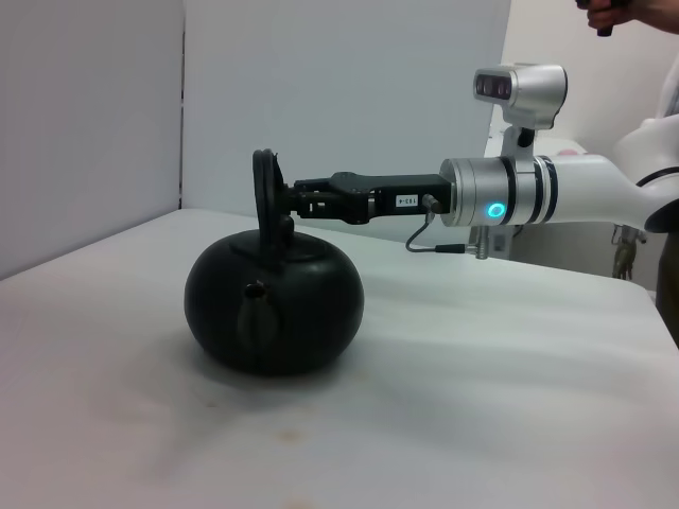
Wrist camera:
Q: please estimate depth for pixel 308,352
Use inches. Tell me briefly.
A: 17.4 inches or so.
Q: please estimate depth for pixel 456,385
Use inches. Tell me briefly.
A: 19.1 inches or so.
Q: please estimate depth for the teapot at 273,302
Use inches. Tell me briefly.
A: 16.6 inches or so.
